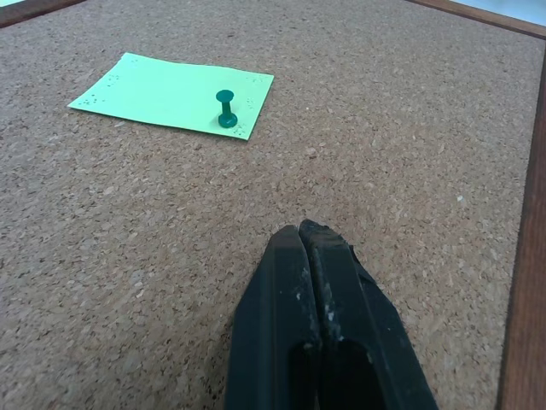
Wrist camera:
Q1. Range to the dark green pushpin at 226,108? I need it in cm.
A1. It's about 13.0 cm away.

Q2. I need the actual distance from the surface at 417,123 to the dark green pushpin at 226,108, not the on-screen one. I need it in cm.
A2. About 8.7 cm apart.

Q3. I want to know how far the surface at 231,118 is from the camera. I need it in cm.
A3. Estimated at 13.7 cm.

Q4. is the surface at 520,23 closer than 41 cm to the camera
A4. yes

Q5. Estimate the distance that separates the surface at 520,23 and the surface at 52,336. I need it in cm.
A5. Around 32.3 cm.

